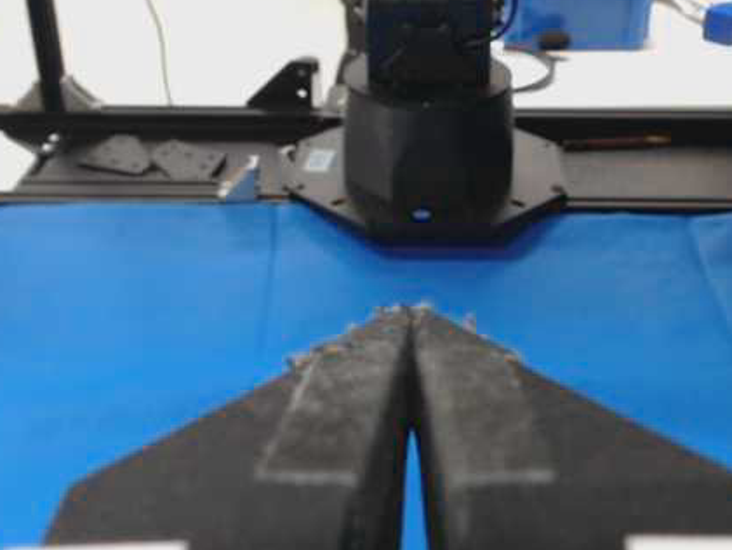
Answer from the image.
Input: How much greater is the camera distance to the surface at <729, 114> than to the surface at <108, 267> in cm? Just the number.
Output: 17.2
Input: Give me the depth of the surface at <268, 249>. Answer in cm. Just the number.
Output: 76.9
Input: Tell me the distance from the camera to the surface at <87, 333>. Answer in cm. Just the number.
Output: 68.1
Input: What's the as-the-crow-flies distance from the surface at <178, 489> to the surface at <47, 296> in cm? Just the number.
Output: 64.5
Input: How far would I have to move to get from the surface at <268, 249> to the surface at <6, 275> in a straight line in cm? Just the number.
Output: 17.0
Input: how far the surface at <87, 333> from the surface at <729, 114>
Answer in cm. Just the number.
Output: 54.9
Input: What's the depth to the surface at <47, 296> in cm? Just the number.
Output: 71.7
